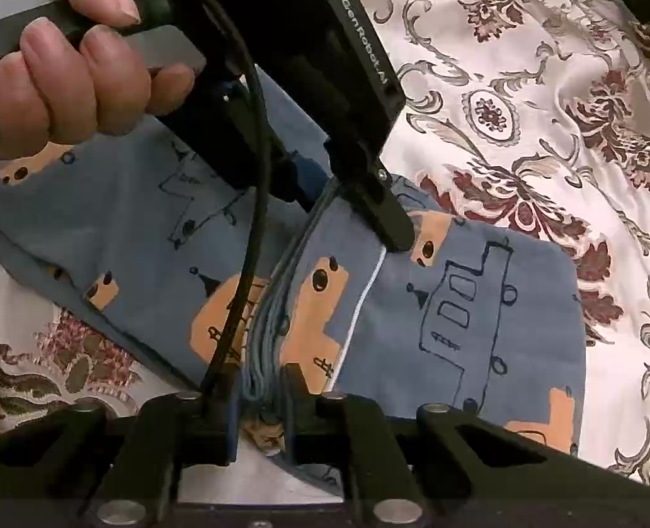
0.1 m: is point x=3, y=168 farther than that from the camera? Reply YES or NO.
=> YES
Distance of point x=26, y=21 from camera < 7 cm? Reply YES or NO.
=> NO
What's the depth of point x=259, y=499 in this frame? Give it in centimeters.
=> 14.7
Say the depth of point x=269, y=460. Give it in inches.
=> 6.2
